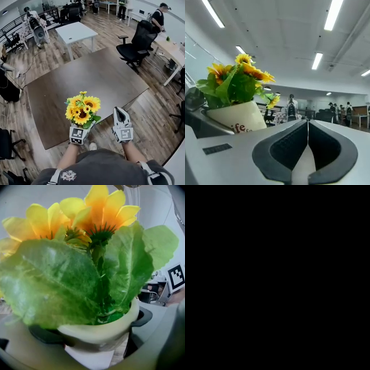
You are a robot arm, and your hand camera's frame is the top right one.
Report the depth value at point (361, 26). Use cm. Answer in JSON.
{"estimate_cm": 118.0}
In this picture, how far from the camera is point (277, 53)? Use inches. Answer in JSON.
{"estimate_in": 169.1}
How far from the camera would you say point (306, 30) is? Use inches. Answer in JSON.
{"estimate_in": 94.4}
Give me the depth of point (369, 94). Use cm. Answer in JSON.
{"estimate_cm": 325.8}
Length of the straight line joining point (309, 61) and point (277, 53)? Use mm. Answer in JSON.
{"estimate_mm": 1759}
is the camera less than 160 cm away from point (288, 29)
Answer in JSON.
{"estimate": false}
